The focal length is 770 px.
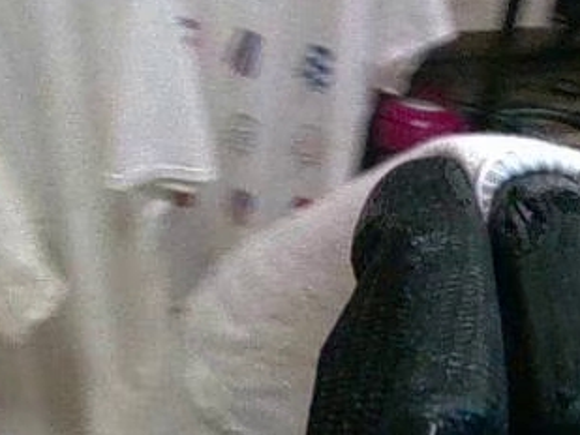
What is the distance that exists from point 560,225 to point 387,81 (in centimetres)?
70.2

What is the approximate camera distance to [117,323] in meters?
0.829

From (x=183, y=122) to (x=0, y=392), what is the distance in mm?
442

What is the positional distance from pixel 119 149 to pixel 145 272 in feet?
0.578

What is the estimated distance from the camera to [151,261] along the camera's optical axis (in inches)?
31.15

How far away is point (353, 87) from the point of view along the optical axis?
768 millimetres

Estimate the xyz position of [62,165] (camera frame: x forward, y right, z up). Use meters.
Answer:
(0.710, -0.196, 0.047)

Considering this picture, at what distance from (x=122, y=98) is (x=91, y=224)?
0.143 m

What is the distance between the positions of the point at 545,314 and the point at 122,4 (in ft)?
1.984

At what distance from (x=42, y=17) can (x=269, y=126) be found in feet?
0.868

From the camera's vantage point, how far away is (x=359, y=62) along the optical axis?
751 mm

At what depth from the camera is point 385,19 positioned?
0.727m

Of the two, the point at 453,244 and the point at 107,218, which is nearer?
the point at 453,244

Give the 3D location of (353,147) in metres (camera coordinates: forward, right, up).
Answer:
(0.808, 0.068, 0.074)

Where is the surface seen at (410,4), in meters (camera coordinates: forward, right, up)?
(0.715, 0.114, 0.205)

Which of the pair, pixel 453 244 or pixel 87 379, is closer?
pixel 453 244

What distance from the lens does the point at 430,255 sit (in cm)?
7.0

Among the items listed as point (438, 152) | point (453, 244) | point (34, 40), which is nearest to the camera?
point (453, 244)

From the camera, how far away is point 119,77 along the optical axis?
64.4 centimetres

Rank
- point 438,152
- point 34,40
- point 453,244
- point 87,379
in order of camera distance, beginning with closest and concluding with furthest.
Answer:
1. point 453,244
2. point 438,152
3. point 34,40
4. point 87,379

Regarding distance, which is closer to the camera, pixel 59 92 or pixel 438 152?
pixel 438 152

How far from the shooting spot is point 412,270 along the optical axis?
0.225 feet

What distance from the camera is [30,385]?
3.032 ft
